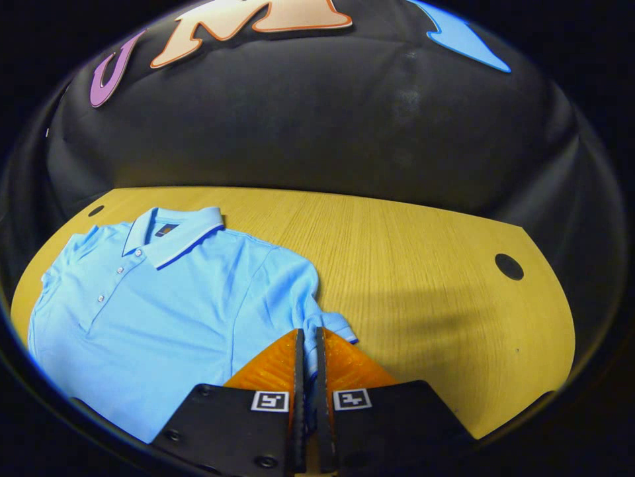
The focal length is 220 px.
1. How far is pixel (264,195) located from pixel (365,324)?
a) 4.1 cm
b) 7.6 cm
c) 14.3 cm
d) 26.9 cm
d)
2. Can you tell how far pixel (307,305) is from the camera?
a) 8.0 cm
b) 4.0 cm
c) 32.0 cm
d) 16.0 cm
d)
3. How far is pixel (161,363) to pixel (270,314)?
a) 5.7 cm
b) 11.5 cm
b)
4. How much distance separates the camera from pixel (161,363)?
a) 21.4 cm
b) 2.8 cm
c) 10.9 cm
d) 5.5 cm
c)
